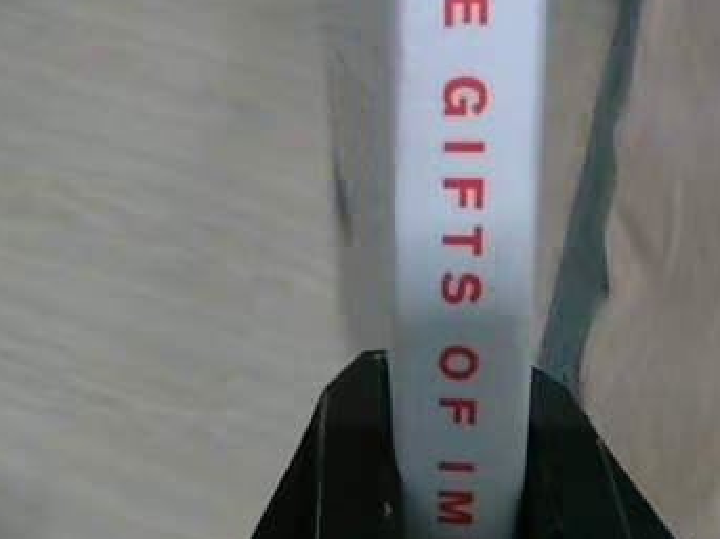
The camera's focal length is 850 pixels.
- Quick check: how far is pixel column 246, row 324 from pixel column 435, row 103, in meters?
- It's about 0.75 m.
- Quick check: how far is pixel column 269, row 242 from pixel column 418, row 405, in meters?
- It's about 0.78 m.
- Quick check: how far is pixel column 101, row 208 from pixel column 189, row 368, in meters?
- It's about 0.19 m.
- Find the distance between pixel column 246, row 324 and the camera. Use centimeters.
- 81 cm.
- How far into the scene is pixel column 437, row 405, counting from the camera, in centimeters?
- It's roughly 7 cm from the lens.
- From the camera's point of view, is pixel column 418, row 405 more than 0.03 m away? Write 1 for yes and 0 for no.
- 1
